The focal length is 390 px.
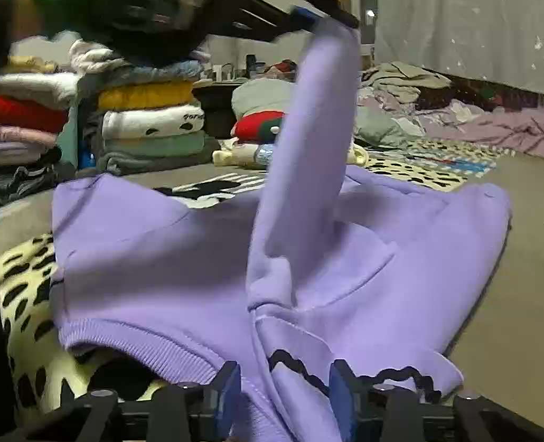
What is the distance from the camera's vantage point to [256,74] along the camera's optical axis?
220.9 cm

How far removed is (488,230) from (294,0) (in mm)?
2266

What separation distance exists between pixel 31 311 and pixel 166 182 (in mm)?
370

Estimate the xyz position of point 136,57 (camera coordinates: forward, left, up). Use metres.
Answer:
(0.218, 0.083, 0.103)

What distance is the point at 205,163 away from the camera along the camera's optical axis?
0.756 m

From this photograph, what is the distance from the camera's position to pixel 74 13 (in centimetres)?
17.9

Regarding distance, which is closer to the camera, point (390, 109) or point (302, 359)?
point (302, 359)

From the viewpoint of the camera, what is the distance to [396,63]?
1.645 m

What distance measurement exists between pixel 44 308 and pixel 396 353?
0.243 meters

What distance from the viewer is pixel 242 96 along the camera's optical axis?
113.0cm

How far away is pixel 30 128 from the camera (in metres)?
0.589

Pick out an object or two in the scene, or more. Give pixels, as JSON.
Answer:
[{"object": "sleeve", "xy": [311, 143]}, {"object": "purple sweatshirt", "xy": [195, 258]}]

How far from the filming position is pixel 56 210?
434 mm

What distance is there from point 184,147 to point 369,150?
46.3cm

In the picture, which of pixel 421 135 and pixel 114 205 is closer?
pixel 114 205

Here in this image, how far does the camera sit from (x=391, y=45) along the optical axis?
1.760 metres

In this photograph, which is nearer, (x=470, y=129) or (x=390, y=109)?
(x=470, y=129)

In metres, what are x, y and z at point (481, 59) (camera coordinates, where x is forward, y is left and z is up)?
(1.496, -0.923, 0.763)
